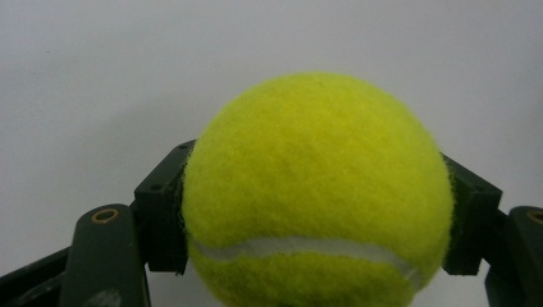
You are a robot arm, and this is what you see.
At what distance from the camera does the surface at (142, 15) appear?

15.8 cm

Between the surface at (200, 129) and the surface at (420, 24), which is at greater depth?

The surface at (420, 24)

please estimate depth for the surface at (133, 233)

6.3 cm

Depth-wise, which is further back, the surface at (350, 175) or the surface at (101, 145)?

The surface at (101, 145)

How far off is the surface at (350, 175) from the surface at (101, 145)?

12.3 cm

